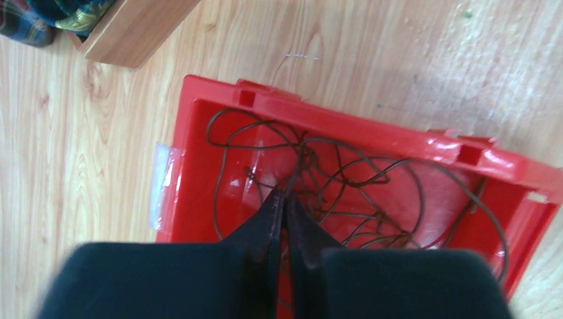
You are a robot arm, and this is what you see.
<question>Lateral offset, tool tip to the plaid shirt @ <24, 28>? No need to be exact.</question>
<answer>That's 20 cm left.</answer>
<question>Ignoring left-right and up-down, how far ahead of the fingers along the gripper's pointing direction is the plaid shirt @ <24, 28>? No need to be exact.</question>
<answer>Approx. 13 cm.</answer>
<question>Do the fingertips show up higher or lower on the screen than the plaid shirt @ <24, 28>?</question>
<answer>The fingertips are lower in the picture.</answer>
